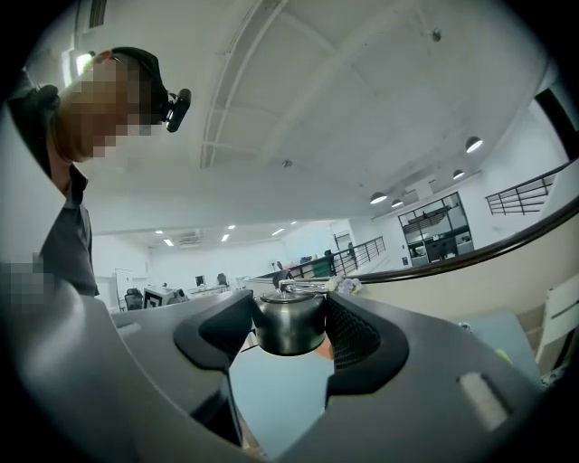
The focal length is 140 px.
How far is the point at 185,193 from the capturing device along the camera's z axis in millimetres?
2075

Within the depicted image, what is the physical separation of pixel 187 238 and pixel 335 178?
5.753 m

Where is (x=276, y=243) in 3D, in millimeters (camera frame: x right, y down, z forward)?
(-609, 761, 5809)

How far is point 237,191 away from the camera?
2648 mm

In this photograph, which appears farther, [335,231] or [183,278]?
[335,231]

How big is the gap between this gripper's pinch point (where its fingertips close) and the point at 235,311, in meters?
0.041

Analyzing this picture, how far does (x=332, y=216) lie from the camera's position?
4181 mm

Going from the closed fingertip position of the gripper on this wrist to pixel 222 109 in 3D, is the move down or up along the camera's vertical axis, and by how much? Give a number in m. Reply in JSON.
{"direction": "up", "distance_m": 1.703}

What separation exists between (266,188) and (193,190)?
1.531m

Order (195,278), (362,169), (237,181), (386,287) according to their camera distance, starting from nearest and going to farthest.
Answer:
(386,287), (237,181), (362,169), (195,278)

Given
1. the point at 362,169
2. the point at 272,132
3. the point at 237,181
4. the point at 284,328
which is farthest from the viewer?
the point at 362,169

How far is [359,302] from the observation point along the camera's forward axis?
0.078m

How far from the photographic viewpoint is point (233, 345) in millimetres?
72

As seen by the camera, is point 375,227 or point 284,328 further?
point 375,227

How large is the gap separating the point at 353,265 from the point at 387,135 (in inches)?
167.76

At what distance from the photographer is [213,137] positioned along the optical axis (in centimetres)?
185.0

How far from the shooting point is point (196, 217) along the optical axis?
2.137 m

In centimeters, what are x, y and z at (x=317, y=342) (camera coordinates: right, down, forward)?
(2.2, 9.1, 8.7)

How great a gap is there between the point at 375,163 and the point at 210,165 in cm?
427.2

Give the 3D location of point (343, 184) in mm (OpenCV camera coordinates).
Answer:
(1807, -1442, 4386)

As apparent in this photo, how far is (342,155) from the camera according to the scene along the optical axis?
312.5 centimetres

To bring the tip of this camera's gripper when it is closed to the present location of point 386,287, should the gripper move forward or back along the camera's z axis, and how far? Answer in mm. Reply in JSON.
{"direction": "forward", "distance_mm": 524}

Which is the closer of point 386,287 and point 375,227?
point 386,287

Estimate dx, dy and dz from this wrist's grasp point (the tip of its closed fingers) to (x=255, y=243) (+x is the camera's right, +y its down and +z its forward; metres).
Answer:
(-1.464, 0.690, 5.497)

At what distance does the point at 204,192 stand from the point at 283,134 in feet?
6.149

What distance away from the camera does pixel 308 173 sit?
3.795 metres

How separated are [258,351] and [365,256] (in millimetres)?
5536
